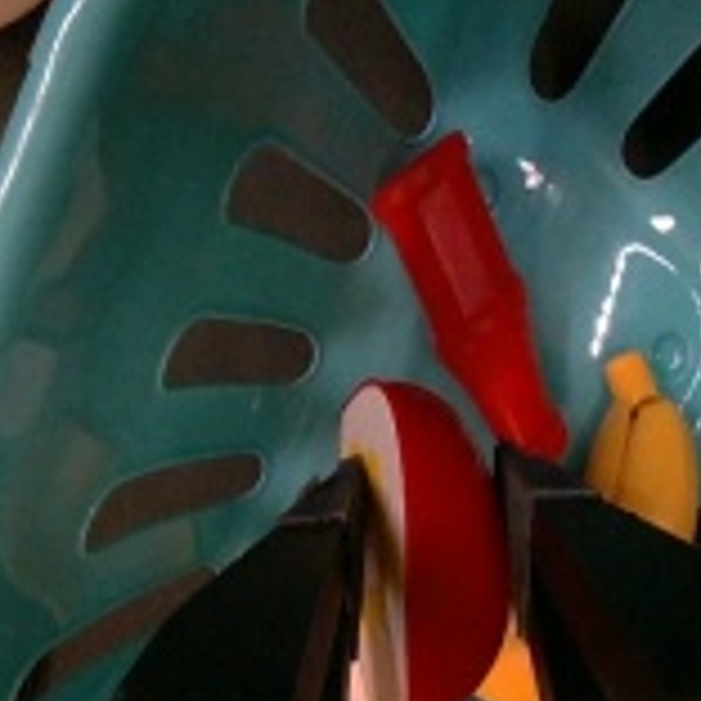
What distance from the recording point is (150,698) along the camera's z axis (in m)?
0.075

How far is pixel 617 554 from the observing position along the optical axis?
9.3cm

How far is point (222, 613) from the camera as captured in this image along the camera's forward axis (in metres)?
0.088

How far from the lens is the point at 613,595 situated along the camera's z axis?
85mm

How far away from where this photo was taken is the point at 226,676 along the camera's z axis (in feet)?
0.254

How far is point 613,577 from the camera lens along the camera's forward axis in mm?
89

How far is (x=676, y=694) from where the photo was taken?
0.228 feet

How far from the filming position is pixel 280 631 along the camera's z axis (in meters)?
0.085
